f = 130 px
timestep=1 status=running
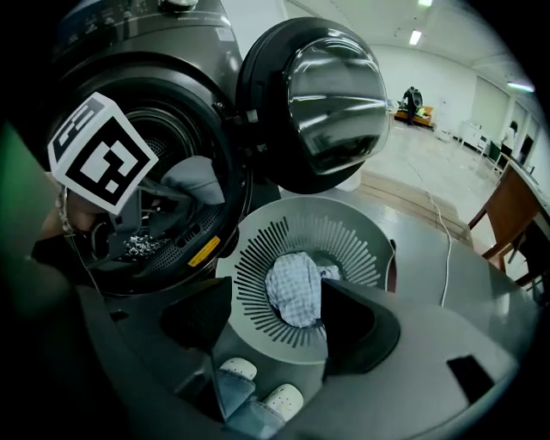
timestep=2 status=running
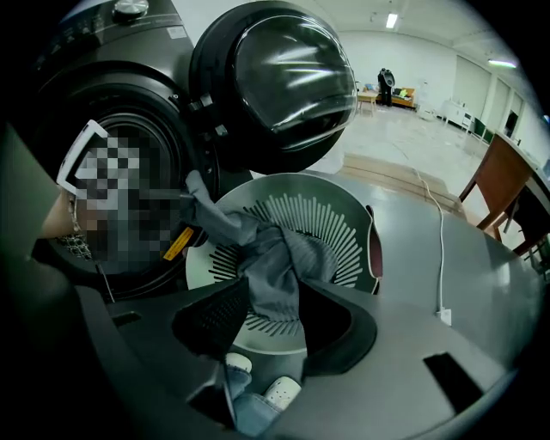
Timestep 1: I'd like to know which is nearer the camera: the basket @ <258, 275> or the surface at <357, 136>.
surface at <357, 136>
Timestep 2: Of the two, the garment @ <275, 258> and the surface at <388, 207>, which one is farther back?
surface at <388, 207>
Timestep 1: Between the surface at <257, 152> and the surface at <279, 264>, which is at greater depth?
surface at <279, 264>
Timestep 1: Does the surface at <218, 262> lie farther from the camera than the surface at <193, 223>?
no
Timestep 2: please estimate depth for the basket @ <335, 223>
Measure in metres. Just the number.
0.298
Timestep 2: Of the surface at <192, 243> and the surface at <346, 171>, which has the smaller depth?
surface at <192, 243>
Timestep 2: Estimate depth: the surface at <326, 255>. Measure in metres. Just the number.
0.327
